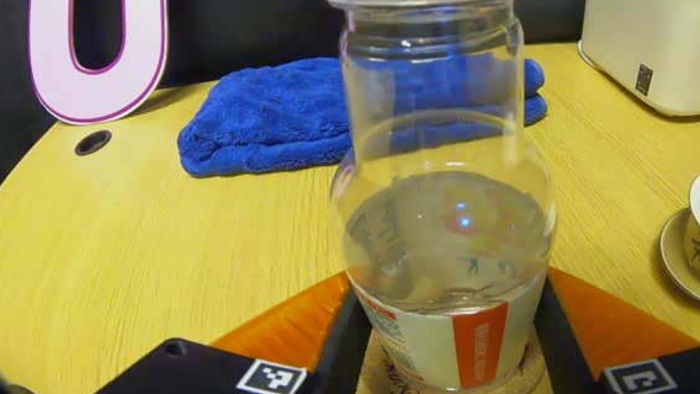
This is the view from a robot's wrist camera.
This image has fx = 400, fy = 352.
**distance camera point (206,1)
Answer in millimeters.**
Close to 402 mm.

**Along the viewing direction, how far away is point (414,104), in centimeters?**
I'd estimate 7.6 cm.

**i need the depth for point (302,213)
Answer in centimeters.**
That's 26.2 cm.

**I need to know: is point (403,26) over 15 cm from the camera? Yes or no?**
no

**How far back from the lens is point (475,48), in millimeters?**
About 67 mm from the camera.

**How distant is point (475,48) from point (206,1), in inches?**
I'd say 17.7 in.

